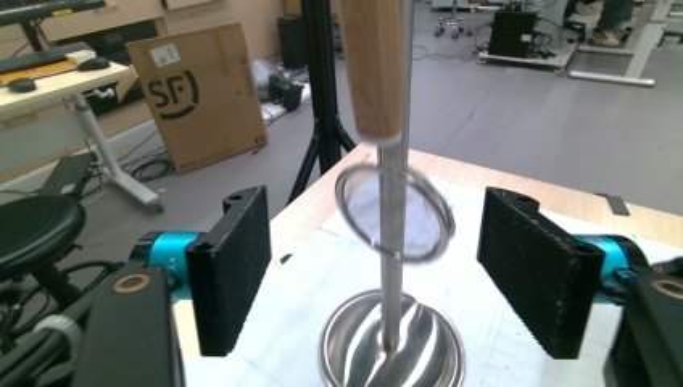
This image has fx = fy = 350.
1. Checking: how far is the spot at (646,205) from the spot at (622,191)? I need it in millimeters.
Around 109 mm, point to point.
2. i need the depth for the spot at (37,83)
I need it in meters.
It's 1.190 m away.
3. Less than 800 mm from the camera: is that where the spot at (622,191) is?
no
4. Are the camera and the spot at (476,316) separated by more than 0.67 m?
no
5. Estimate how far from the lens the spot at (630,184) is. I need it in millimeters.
The camera is 1558 mm from the spot at (630,184).
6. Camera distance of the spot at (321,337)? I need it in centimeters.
Looks like 37.6 cm.
